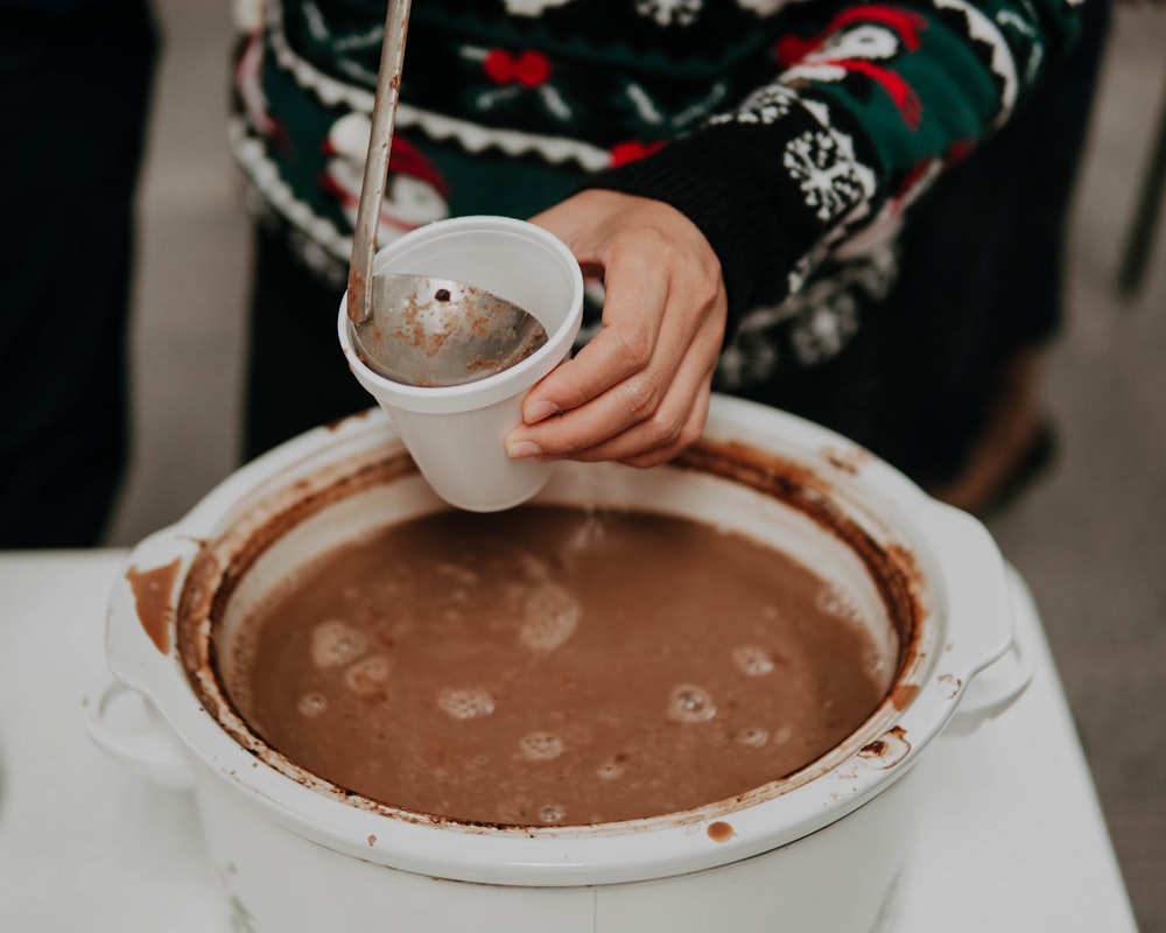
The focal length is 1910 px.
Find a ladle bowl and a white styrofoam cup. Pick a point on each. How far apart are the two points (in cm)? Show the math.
Ladle bowl: pixel (442, 331), depth ≈ 68.4 cm
White styrofoam cup: pixel (491, 400), depth ≈ 65.3 cm
Offset in the image plane ≈ 3.2 cm
Depth offset = 68.4 − 65.3 = 3.1 cm
Straight-line distance = √(offset in the image plane² + depth offset²) = √(3.2² + 3.1²) = 4.5 cm
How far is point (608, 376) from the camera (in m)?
0.679
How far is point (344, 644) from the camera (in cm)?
77.6
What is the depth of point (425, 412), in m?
0.654
